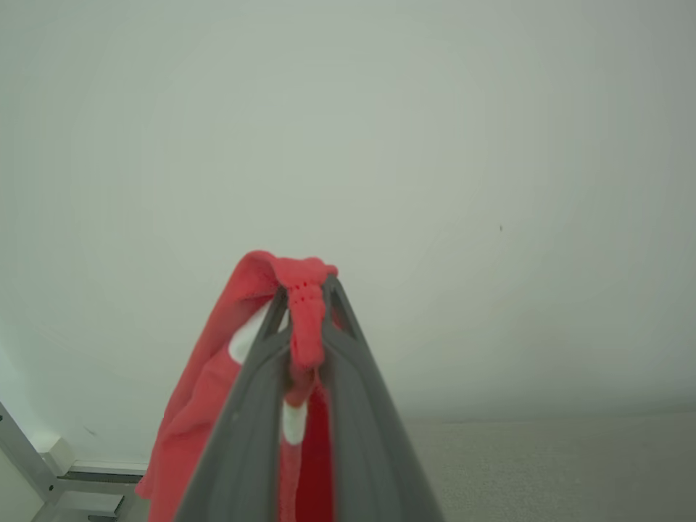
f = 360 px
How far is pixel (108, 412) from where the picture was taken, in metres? In this image, the depth of pixel (108, 412) is roughly 0.677 m.
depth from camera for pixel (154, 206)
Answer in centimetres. Along the camera's viewing axis, pixel (154, 206) is 52.2 cm out.
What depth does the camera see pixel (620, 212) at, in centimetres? The distance from the camera to pixel (620, 212) is 54.4 cm.
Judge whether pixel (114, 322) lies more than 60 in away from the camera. No
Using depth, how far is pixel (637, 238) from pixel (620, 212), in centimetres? The distance of pixel (637, 238) from pixel (620, 212) is about 5.3 cm.
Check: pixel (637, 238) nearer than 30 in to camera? Yes
